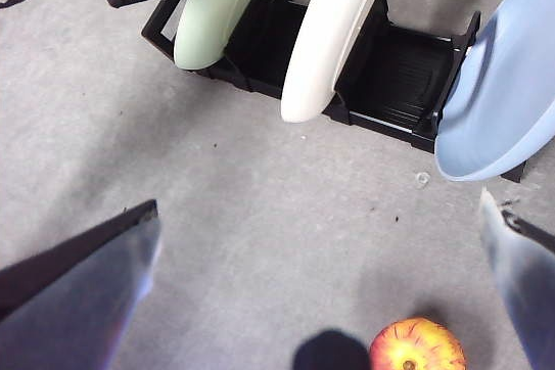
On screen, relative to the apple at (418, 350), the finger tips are higher.
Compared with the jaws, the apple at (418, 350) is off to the right.
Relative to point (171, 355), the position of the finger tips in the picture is higher.
